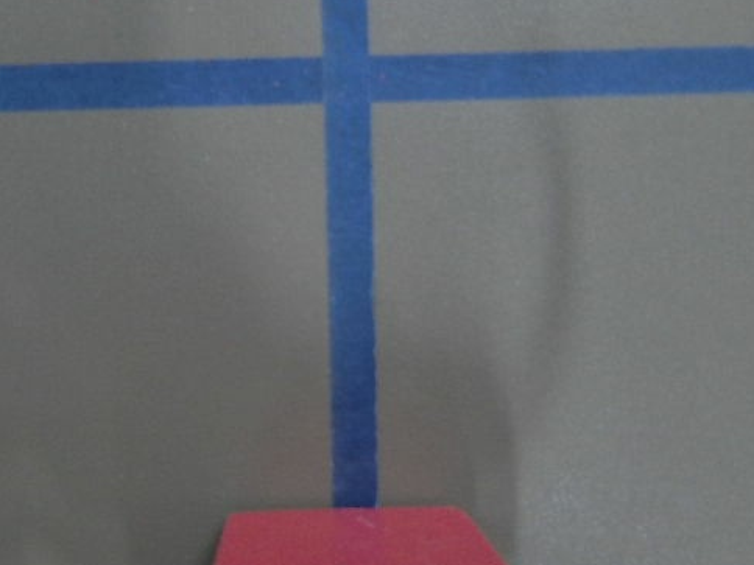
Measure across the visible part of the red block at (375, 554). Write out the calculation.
True size ≈ 5.2 cm
Endpoints: (217, 554), (497, 554)
Size in pixels = 497 − 217 = 280 px
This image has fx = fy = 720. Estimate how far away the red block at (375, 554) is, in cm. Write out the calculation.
Distance from the camera = focal length × true size / size in pixels = 720 × 5.2 / 280 = 13.4 cm
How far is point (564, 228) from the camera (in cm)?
15.7
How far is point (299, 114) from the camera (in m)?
0.156
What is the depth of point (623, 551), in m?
0.158
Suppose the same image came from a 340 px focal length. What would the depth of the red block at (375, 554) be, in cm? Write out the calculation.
Distance from the camera = focal length × true size / size in pixels = 340 × 5.2 / 280 = 6.3 cm
